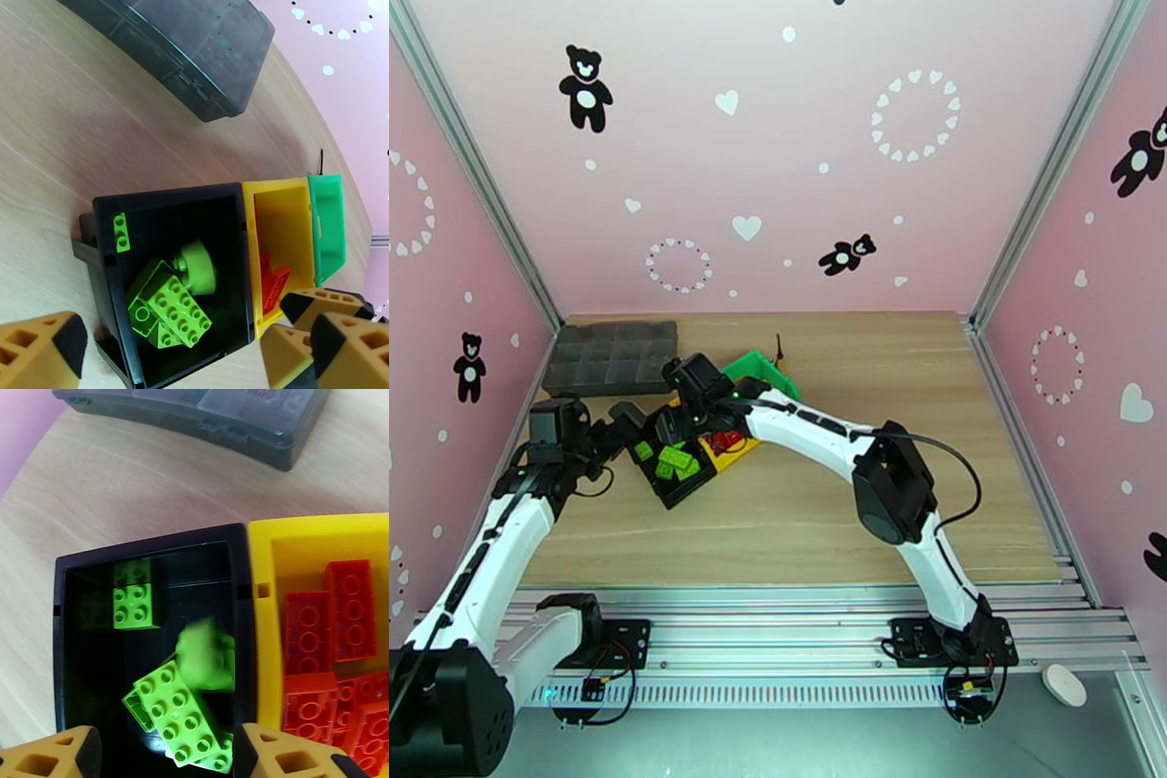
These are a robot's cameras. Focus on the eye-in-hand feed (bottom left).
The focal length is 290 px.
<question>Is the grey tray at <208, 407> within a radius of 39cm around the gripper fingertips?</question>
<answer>Yep</answer>
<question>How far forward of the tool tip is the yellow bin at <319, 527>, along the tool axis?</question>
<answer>About 7cm.</answer>
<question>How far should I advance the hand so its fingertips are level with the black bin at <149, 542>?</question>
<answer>Roughly 9cm ahead of the tips.</answer>
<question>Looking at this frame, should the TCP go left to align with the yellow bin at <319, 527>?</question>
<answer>Nope</answer>
